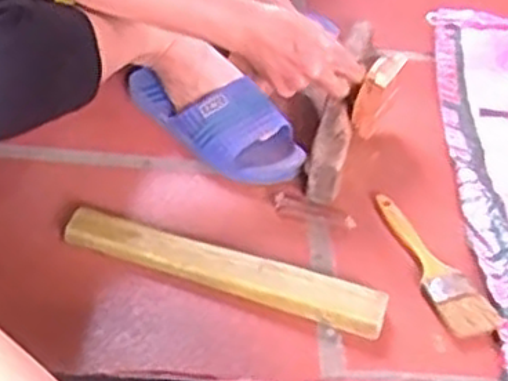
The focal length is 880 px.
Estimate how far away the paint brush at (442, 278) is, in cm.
81.4
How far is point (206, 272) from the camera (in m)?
0.76
